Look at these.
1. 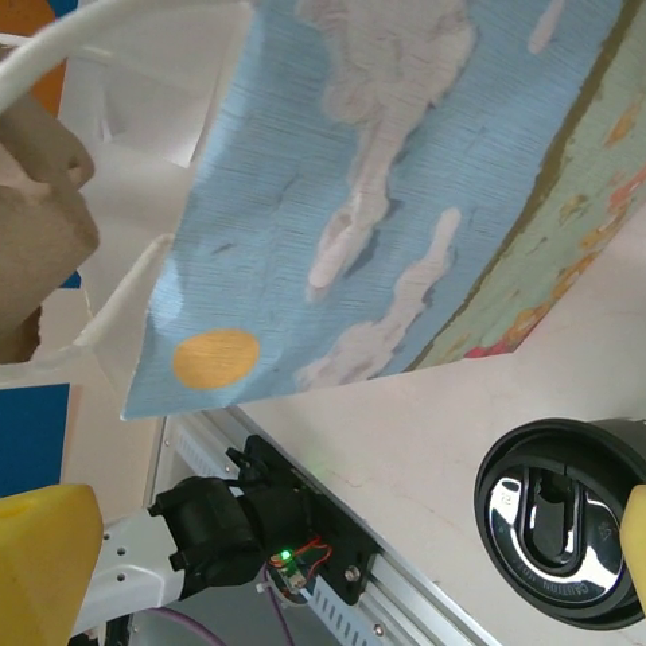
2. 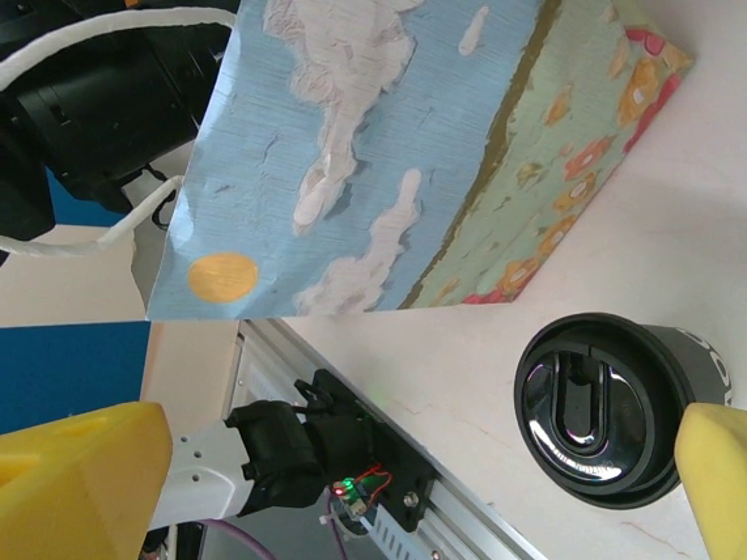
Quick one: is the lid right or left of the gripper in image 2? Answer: right
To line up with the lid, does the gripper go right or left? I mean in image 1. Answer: right
